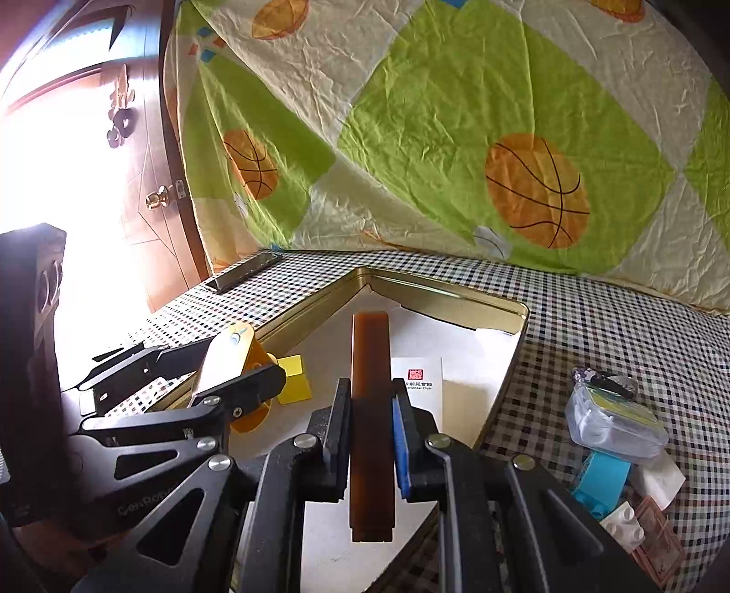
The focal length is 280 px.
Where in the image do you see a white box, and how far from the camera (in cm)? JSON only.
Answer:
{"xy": [418, 388], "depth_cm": 18.5}

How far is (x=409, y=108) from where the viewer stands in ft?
1.012

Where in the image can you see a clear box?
(612, 420)

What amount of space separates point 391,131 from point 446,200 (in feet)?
0.423

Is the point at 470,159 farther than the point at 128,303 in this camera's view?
No

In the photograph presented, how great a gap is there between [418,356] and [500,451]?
116 mm

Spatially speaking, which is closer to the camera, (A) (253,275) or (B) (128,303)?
(A) (253,275)

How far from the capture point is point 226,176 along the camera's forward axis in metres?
0.510

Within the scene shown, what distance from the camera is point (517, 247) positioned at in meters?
0.363

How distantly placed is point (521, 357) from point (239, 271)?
49.4 centimetres

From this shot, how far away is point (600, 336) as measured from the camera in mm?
237

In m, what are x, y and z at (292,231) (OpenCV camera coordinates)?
(-0.146, -0.161, 0.512)

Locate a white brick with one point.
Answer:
(625, 525)

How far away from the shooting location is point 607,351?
8.49 inches

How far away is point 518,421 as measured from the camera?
180mm

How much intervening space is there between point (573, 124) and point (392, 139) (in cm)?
25.9

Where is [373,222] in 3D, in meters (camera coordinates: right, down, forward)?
(0.010, -0.155, 0.460)

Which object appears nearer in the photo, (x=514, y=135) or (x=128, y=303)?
(x=514, y=135)

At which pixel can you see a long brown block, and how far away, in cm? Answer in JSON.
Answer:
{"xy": [372, 420], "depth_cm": 9.9}

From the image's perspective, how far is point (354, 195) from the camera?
0.444m

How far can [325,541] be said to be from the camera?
0.393 ft
